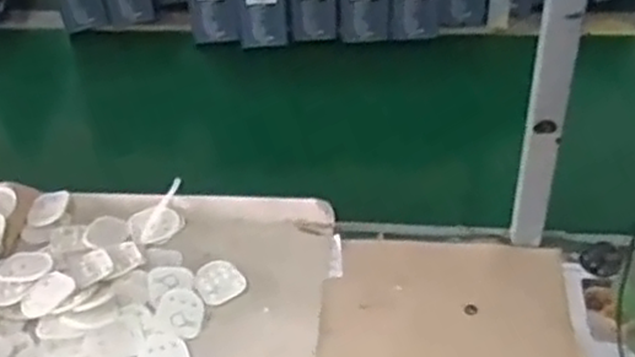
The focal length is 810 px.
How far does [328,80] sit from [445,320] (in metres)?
0.651

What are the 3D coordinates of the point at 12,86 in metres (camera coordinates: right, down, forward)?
(-0.540, -0.163, 1.433)

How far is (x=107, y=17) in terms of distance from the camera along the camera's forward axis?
1.276 meters

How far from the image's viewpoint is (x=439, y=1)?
1170mm

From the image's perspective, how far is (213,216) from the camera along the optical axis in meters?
0.976

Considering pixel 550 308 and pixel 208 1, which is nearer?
pixel 550 308

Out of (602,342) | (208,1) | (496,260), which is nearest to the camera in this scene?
(602,342)

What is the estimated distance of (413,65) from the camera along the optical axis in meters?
1.390

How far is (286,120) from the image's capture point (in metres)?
1.439

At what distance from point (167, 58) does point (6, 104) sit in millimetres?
334

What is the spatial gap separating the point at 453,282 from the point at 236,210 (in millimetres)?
276

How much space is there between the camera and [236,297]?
88.9cm

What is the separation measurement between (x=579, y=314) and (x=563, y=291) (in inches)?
1.16

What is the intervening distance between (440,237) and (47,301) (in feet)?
1.469

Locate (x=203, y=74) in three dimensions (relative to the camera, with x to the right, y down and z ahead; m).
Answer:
(-0.195, -0.177, 1.384)

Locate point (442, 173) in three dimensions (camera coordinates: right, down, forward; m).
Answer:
(0.230, -0.009, 1.493)

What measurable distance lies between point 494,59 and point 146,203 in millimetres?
657

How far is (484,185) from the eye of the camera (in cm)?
148.3

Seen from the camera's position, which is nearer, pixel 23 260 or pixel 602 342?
pixel 602 342

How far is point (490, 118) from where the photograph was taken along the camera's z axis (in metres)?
1.415

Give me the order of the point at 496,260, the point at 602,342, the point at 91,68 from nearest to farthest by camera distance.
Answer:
the point at 602,342
the point at 496,260
the point at 91,68

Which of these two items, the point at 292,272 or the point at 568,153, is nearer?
the point at 292,272

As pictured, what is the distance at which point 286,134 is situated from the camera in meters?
1.454
